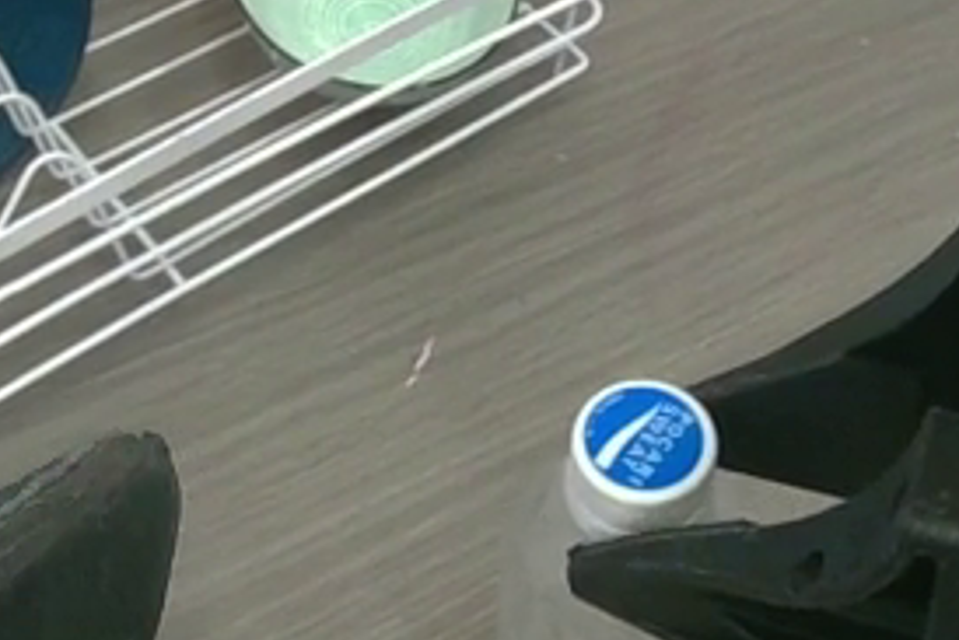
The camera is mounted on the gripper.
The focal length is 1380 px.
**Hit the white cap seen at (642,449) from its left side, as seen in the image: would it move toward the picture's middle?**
No

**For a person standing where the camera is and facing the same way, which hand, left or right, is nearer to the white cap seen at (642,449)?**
Right

